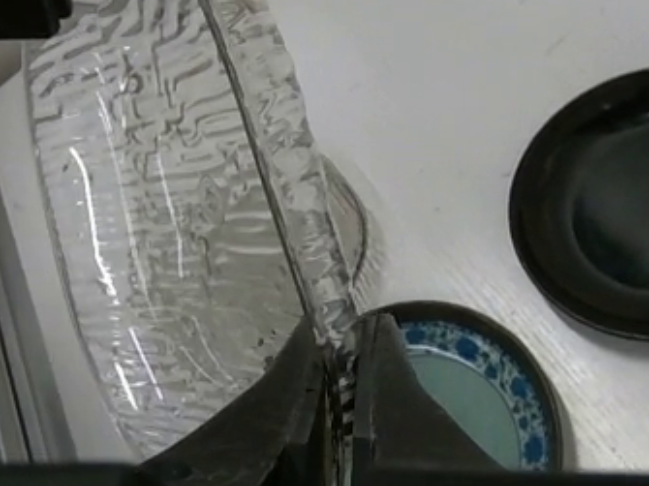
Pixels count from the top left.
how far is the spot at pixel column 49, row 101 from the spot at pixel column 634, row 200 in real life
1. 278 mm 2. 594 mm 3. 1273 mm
1.
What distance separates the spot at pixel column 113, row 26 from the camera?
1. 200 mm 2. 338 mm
1.
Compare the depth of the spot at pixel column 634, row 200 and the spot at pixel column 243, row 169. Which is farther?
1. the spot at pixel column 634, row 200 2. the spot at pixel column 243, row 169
1.
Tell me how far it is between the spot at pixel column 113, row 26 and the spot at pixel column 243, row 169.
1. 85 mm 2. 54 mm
2.
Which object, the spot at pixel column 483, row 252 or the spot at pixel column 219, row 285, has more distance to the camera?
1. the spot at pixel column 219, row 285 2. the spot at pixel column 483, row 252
2.
